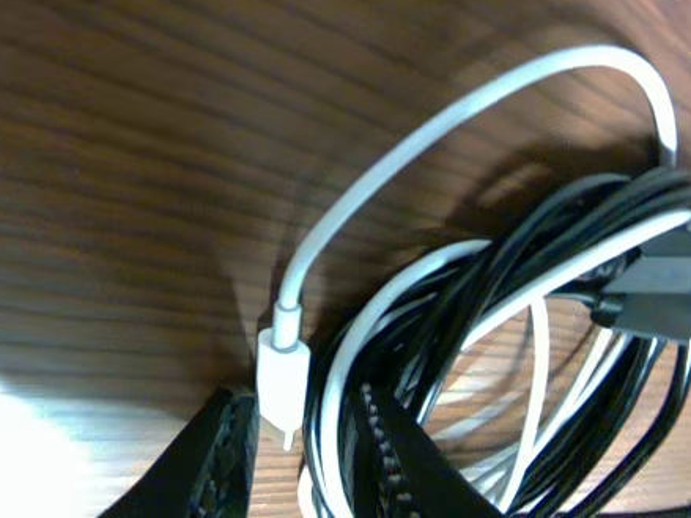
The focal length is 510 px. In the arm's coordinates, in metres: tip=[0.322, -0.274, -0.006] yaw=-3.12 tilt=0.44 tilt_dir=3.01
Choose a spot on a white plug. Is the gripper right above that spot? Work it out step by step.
White plug: pixel (282, 377)
Spot straight below the gripper: (291, 411)
Gap right in the image ≈ -0.002 m
Gap up in the image ≈ 0.009 m
Image right, in the arm's axes = (cos(yaw), sin(yaw)) = (cos(-3.12), sin(-3.12)) = (-1.000, -0.022)
Image up, in the arm's axes = (-sin(yaw), cos(yaw)) = (0.022, -1.000)
Move = gap right · image right + gap up · image up = -0.002 · (-1.000, -0.022) + 0.009 · (0.022, -1.000) = (0.002, -0.009) m
Target = tip + move = (0.322, -0.274) + (0.002, -0.009) = (0.324, -0.283) m
Length of the move = √(0.002² + (-0.009)²) = 0.009 m
Lined up (within 0.02 m)? 0.009 < 0.02, so yes
